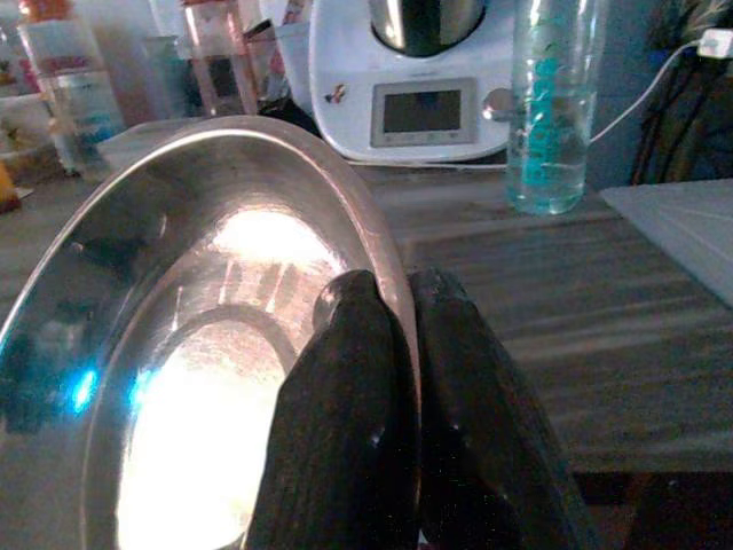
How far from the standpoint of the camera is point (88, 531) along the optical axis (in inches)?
6.14

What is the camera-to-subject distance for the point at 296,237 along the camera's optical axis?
142 millimetres

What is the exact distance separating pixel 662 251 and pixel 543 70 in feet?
0.504

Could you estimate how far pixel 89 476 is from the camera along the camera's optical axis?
0.163 m

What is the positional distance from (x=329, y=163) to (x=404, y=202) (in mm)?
344

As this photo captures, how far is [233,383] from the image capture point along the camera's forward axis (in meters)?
0.145

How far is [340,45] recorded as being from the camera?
1.777 feet

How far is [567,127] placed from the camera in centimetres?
34.4

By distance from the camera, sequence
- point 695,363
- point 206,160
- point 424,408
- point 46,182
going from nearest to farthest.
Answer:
1. point 424,408
2. point 206,160
3. point 695,363
4. point 46,182

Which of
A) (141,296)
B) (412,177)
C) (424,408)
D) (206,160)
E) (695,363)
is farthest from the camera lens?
(412,177)

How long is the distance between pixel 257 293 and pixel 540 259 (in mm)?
238

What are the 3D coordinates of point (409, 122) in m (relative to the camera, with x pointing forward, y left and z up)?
(0.505, -0.044, 0.159)

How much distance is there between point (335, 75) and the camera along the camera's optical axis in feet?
1.755

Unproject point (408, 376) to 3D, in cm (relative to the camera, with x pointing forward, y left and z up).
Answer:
(7.1, -0.6, -1.6)

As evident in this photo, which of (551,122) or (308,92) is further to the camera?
(308,92)

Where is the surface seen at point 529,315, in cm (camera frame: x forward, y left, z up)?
(27.4, -9.5, -2.7)

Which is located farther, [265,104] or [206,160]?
[265,104]

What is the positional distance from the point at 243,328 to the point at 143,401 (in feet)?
0.172

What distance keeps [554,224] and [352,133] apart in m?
0.248

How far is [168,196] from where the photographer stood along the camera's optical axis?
15.7 centimetres

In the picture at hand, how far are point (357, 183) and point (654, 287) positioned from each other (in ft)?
0.859

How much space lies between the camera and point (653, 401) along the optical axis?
21.0 cm
